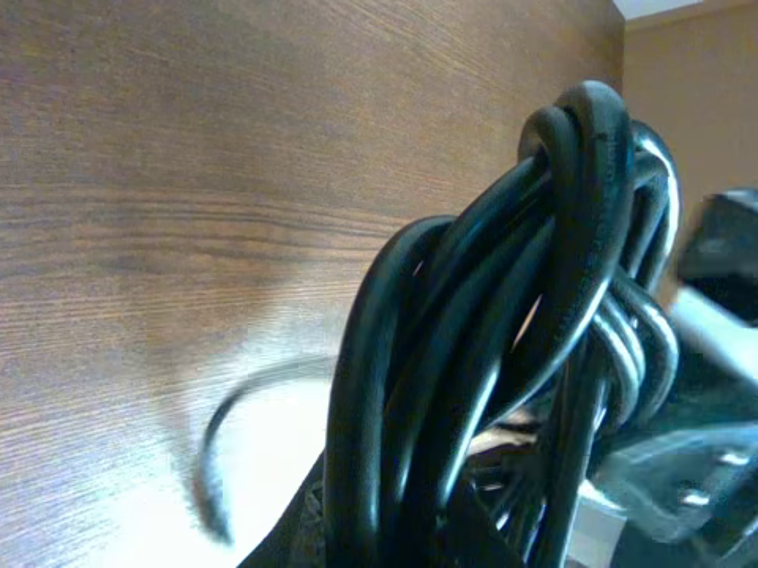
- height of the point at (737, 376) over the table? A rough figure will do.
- It's 10 inches up.
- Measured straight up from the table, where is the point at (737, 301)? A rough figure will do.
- Its height is 9 inches.
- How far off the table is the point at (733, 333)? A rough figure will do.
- It's 9 inches up.
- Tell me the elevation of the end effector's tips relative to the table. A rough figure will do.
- I'd estimate 8 inches.
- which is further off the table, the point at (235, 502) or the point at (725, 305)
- It's the point at (725, 305).
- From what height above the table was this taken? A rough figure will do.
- It's 10 inches up.
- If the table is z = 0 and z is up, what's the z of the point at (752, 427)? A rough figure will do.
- Its height is 10 inches.
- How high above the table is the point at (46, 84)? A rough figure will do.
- Its height is 0 inches.
